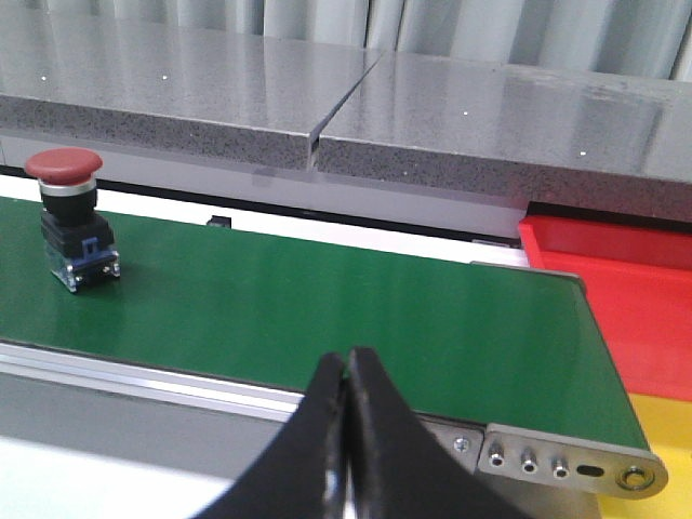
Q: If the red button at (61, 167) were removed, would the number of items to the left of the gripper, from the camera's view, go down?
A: yes
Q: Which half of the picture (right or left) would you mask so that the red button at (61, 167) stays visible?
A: right
